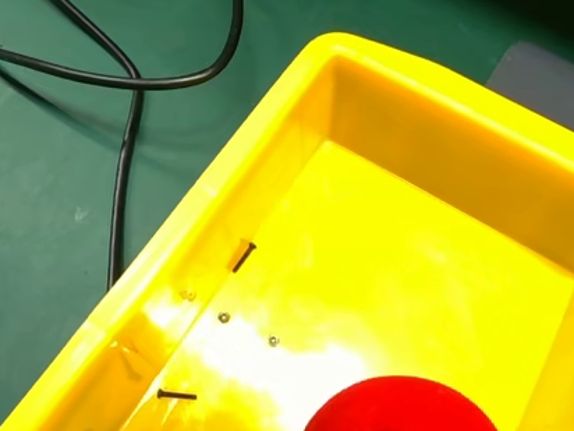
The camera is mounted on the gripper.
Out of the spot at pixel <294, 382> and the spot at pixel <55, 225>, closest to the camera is the spot at pixel <294, 382>.
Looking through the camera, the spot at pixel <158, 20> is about 244 millimeters away.
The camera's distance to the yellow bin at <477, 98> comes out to 162 millimeters.
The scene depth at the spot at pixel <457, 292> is 185 millimeters.
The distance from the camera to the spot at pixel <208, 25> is 242 millimeters.
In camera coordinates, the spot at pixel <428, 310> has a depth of 183 millimeters.
